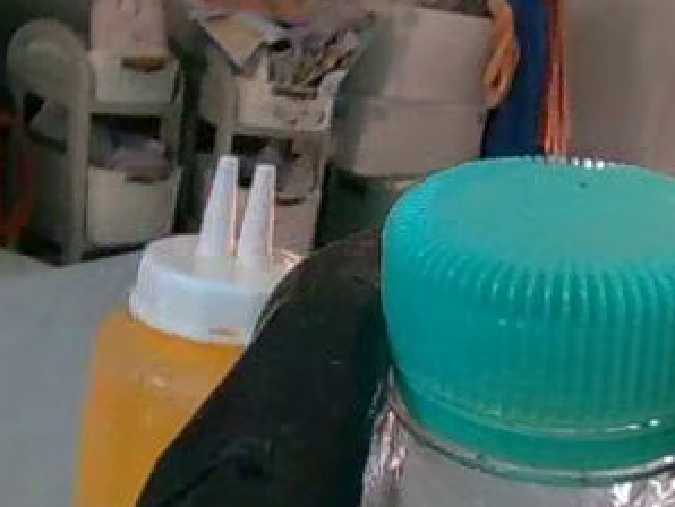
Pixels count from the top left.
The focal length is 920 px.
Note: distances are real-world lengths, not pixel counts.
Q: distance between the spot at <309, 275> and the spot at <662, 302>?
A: Estimated: 2.9 cm.
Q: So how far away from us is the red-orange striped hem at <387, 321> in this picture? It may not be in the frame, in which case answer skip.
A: skip
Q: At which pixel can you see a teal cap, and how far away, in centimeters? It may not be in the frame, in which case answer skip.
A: <562, 304>, 6.3 cm
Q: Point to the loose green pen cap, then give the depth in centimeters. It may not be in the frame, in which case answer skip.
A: skip
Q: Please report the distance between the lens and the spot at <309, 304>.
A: That's 7.3 cm.
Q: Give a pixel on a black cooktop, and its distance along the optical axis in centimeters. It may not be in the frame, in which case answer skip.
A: skip
